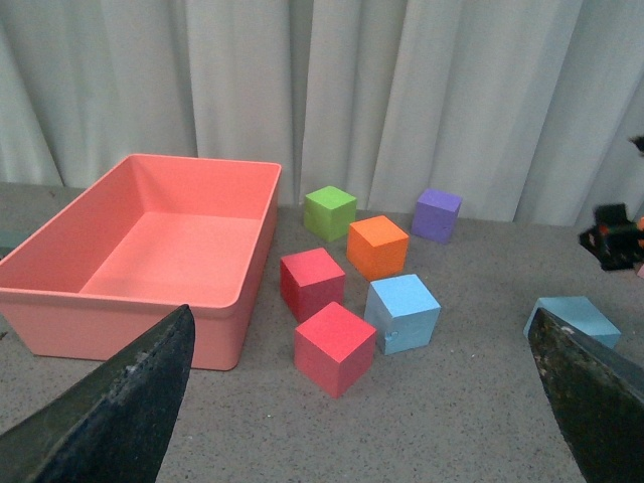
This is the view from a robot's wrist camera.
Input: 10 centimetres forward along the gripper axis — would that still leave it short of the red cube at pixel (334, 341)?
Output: Yes.
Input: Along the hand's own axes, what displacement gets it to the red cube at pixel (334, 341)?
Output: Right by 0.3 centimetres, down by 20.4 centimetres and forward by 20.9 centimetres.
